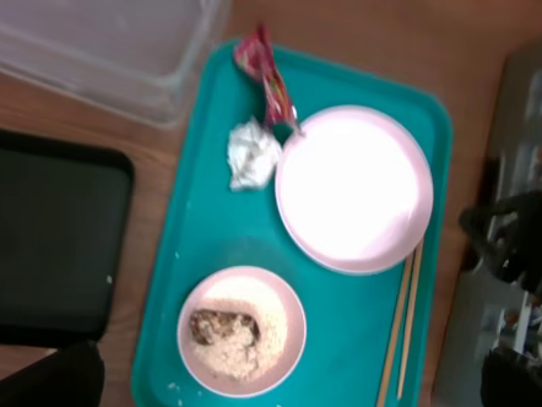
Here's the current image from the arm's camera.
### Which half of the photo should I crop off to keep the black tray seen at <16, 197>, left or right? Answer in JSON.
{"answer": "right"}

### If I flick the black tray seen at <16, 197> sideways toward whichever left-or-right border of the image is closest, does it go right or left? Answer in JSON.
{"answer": "left"}

